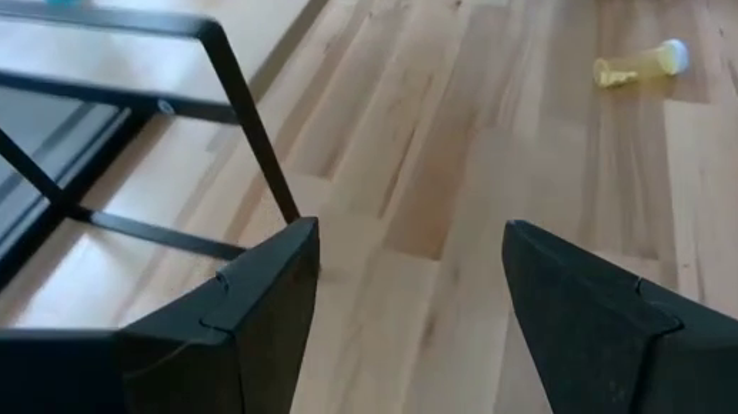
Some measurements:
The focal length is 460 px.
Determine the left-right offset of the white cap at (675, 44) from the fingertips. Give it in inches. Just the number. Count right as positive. +8.3
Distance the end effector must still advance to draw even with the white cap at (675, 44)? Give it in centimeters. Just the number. 25.6
